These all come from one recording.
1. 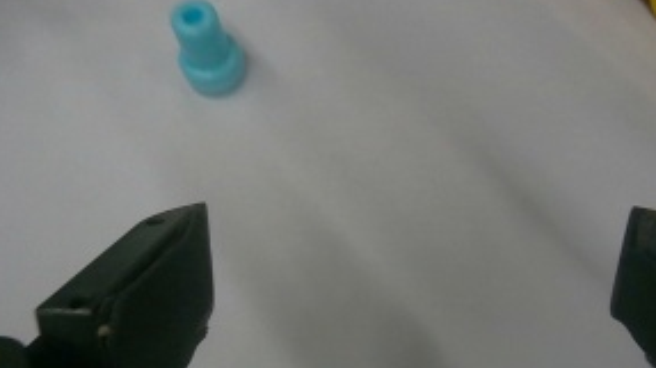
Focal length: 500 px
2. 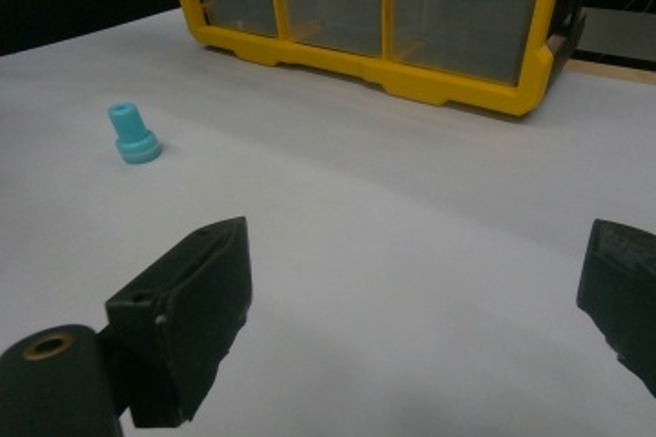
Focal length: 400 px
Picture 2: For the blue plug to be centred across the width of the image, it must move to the right.
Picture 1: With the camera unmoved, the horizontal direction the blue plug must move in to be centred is right.
